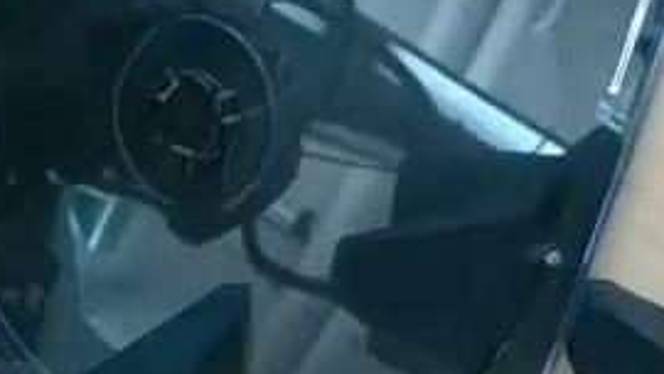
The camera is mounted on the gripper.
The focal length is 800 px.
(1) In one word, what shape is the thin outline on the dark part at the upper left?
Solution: Circle
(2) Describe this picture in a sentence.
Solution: A blurry, bluish close-up shows dark machine-like shapes and a cable across a flat panel, with a strip of tan surface at the right.
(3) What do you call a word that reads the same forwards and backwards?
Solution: A palindrome
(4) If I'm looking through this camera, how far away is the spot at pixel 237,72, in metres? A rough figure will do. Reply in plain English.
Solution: Along the camera's viewing axis, the spot at pixel 237,72 is 0.12 m out.
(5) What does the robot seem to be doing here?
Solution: Reaching for a flat object
